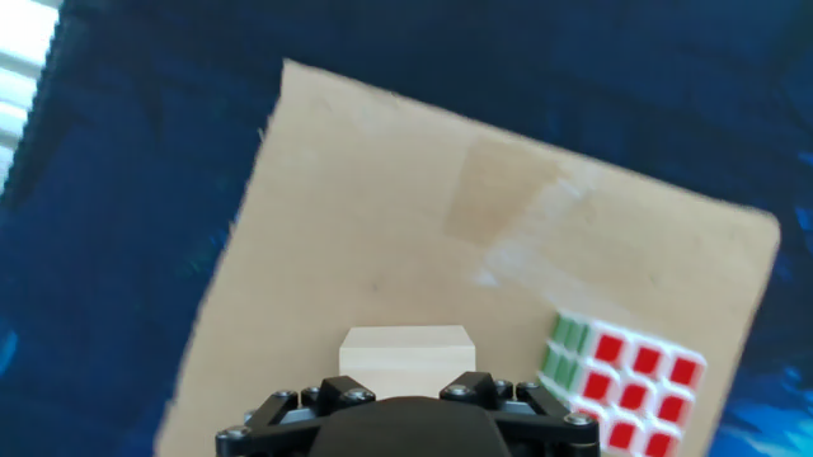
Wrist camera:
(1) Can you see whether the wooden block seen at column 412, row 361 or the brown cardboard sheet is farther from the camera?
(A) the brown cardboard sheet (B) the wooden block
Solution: (A)
